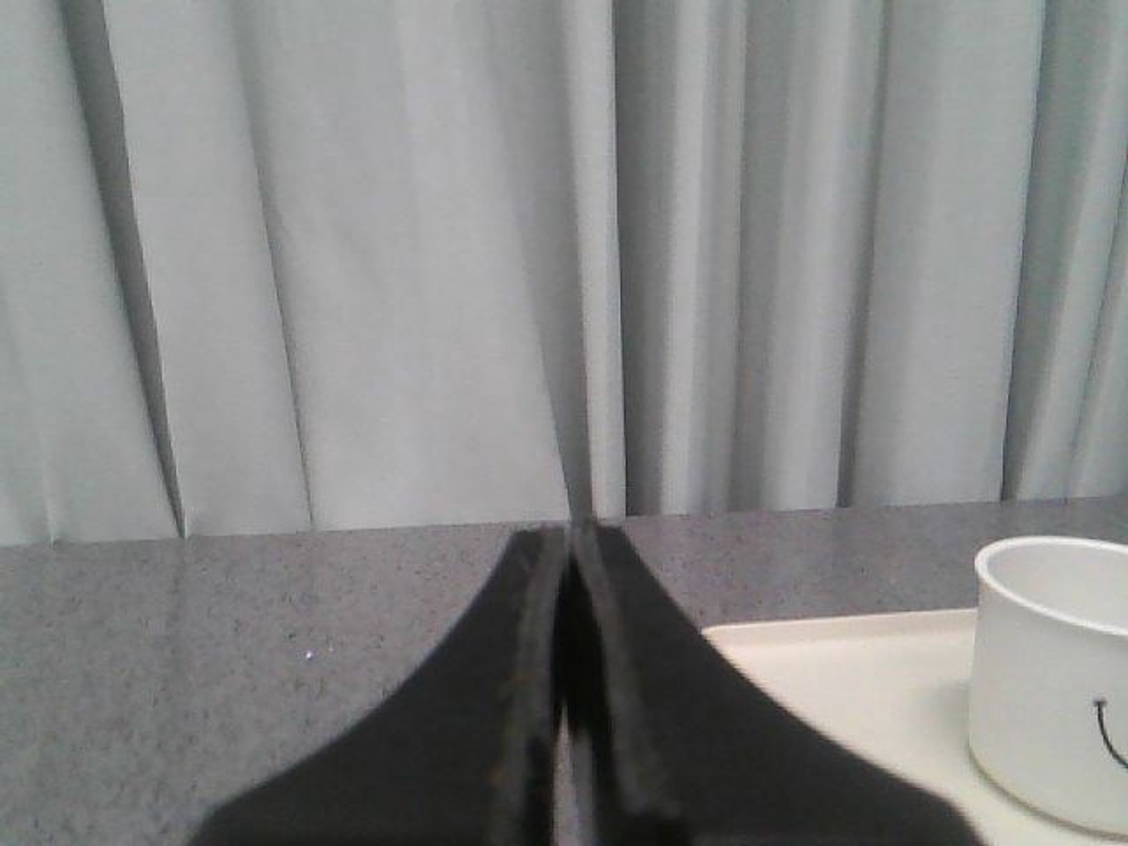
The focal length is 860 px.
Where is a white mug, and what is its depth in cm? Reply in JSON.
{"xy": [1047, 718], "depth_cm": 31.8}
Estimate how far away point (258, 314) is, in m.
0.583
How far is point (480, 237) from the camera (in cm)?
60.0
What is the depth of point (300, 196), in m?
0.599
